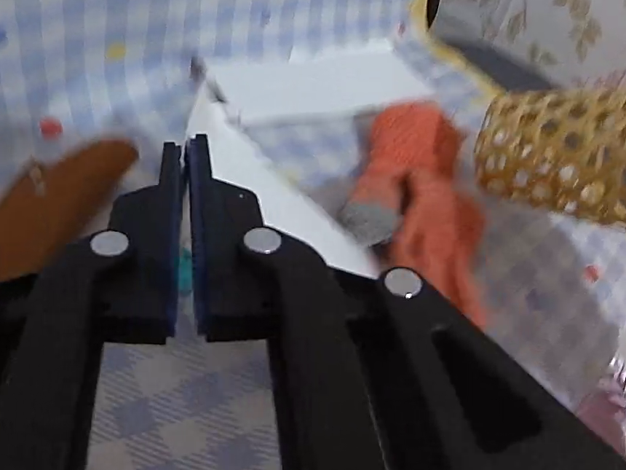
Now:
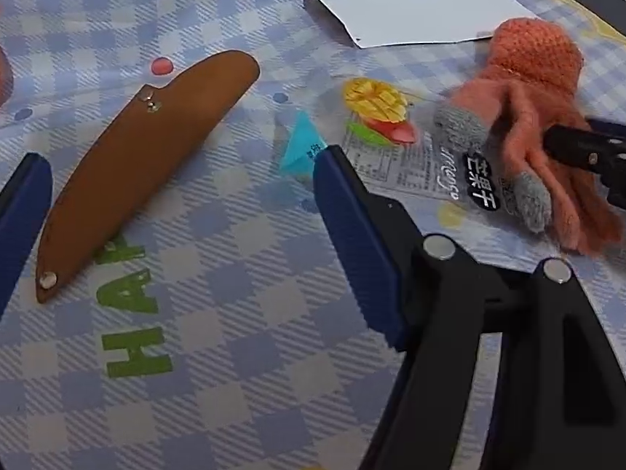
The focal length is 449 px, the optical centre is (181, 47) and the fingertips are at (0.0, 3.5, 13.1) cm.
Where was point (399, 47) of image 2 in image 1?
[280, 124]
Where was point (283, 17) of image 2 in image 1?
[170, 83]
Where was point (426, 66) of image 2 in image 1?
[304, 146]
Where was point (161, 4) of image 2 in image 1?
[51, 71]
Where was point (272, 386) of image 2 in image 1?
[150, 444]
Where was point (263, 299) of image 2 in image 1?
[139, 372]
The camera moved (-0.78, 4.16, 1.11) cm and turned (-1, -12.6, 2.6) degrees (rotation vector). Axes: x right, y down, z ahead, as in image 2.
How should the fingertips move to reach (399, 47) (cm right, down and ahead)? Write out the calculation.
Match in image 1: (280, 124)
Lens distortion: noticeable, but triangulation still works here
Without the rotation = (280, 124) rotated by (1, 12.6, -2.6) degrees = (394, 114)
Parallax in y = 114 - 47 = 67 px
Pixels from centre = 114 - 47 = 67 px
Depth = (focal length * move down - pixels from centre * move ahead) / parallax = (449 * 4.16 - 67 * 1.11) / 67 = (1867.84 - 74.37) / 67 = 1793.47 / 67 = 26.8 cm
Right of the camera: about 14.1 cm
Down from the camera: about 0.0 cm
From the fingertips = (right, down, depth) - fingertips = (14.1, 0.0, 26.8) - (0.0, 3.5, 13.1) = (14.1, -3.5, 13.7) cm
If I closed now, would that point be between the fingertips? no
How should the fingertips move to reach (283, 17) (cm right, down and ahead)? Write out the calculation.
Match in image 1: (170, 83)
Lens distortion: small
Without the rotation = (170, 83) rotated by (1, 12.6, -2.6) degrees = (271, 74)
Parallax in y = 74 - 17 = 57 px
Pixels from centre = 74 - 47 = 27 px
Depth = (focal length * move down - pixels from centre * move ahead) / parallax = (449 * 4.16 - 27 * 1.11) / 57 = (1867.84 - 29.97) / 57 = 1837.87 / 57 = 32.2 cm
Right of the camera = (x - centre x) * depth / focal length = (283 - 181) * 32.2 / 449 = 7.3 cm
Down from the camera = (y - centre y) * depth / focal length = (17 - 47) * 32.2 / 449 = -2.2 cm
From the fingertips = (right, down, depth) - fingertips = (7.3, -2.2, 32.2) - (0.0, 3.5, 13.1) = (7.3, -5.7, 19.1) cm
If I closed now, would that point be between the fingertips? no
